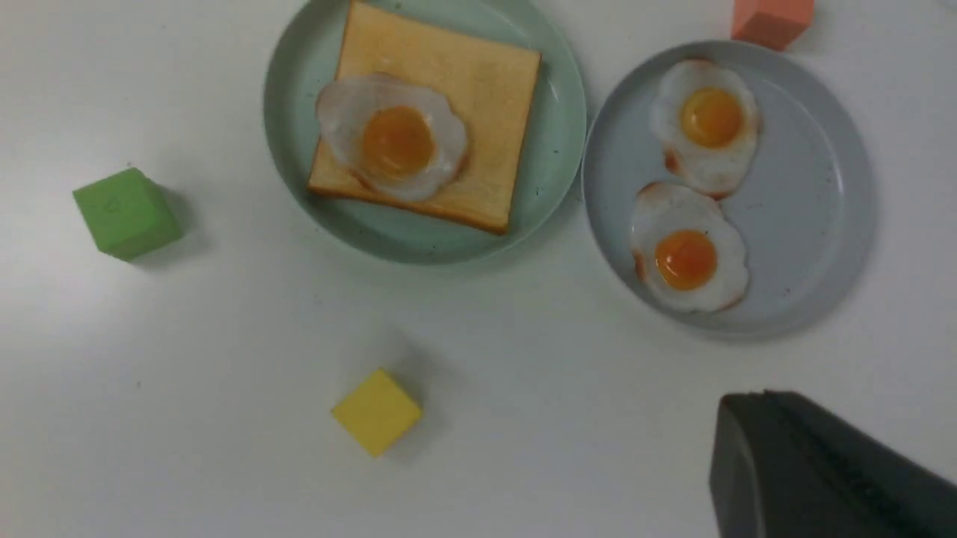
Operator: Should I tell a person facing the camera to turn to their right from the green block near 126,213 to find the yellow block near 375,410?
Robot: no
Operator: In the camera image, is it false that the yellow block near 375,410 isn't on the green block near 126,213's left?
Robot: no
